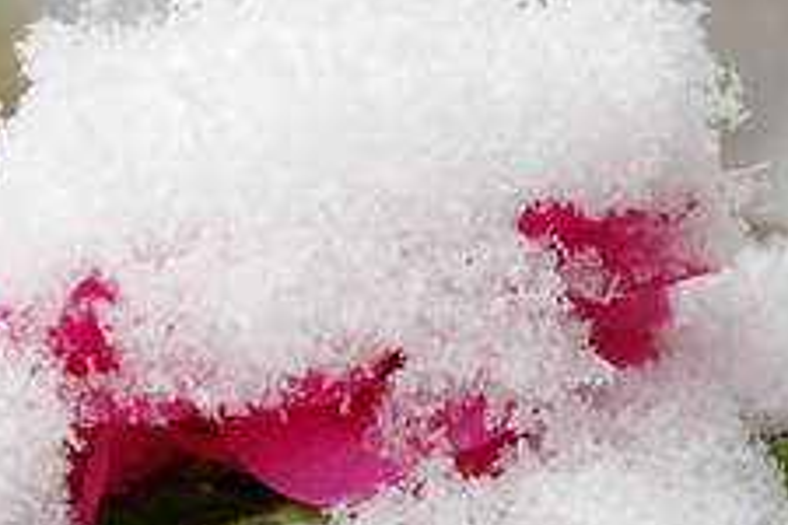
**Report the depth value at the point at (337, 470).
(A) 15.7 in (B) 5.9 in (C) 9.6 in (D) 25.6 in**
C

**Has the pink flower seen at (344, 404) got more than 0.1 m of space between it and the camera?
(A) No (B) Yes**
B

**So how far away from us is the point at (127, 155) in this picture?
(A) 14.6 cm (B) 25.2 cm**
B

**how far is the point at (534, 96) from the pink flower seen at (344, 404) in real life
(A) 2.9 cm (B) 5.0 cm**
A

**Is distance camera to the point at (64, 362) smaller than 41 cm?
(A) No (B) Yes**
B

